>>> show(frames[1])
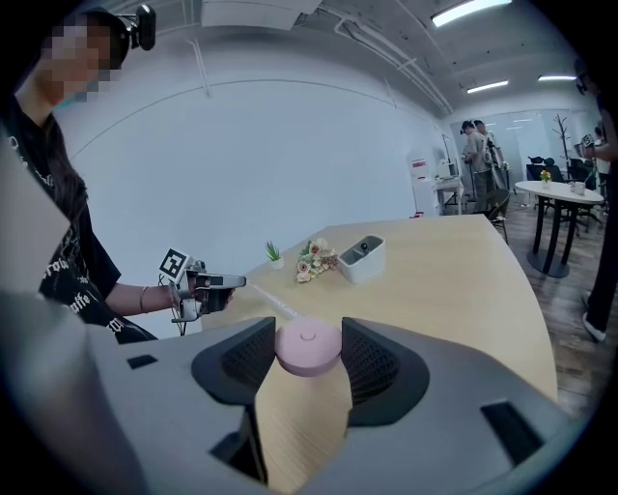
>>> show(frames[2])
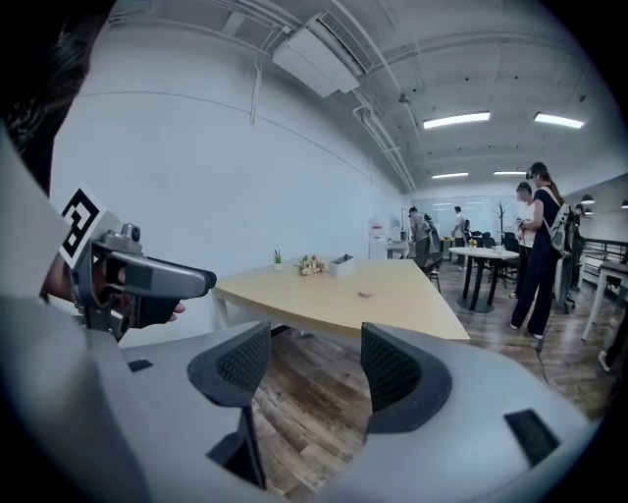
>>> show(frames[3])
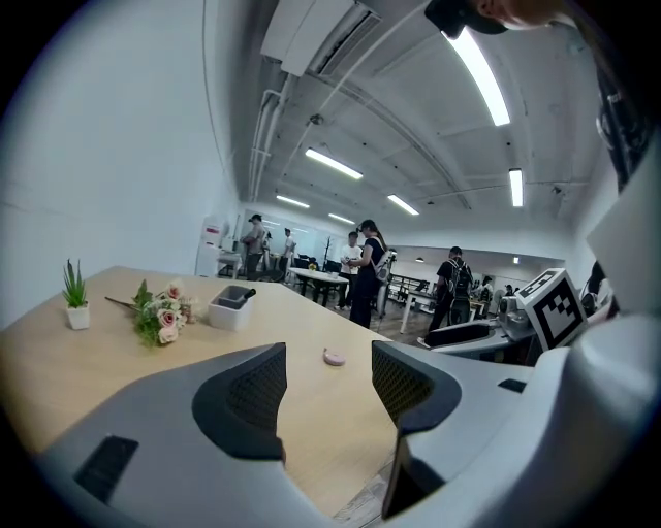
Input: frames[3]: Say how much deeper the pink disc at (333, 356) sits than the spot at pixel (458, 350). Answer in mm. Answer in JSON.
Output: {"estimate_mm": 199}
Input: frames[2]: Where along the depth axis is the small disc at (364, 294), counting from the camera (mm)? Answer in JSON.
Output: {"estimate_mm": 474}
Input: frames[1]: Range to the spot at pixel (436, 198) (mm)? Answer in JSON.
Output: {"estimate_mm": 1797}
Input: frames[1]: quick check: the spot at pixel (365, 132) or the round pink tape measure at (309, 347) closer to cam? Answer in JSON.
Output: {"estimate": "round pink tape measure at (309, 347)"}
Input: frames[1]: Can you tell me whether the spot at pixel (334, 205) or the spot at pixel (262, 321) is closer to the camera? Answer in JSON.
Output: {"estimate": "spot at pixel (262, 321)"}
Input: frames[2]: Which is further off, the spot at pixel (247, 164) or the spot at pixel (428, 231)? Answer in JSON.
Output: {"estimate": "spot at pixel (428, 231)"}
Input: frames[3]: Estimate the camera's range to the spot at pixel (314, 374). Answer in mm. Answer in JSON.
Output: {"estimate_mm": 270}
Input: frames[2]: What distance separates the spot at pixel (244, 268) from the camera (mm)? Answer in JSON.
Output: {"estimate_mm": 1132}
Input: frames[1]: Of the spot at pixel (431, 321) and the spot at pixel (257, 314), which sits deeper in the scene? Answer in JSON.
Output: {"estimate": "spot at pixel (257, 314)"}
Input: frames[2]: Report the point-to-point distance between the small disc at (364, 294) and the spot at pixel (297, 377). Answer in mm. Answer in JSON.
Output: {"estimate_mm": 900}
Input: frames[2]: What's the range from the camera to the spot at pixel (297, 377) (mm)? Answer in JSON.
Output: {"estimate_mm": 865}
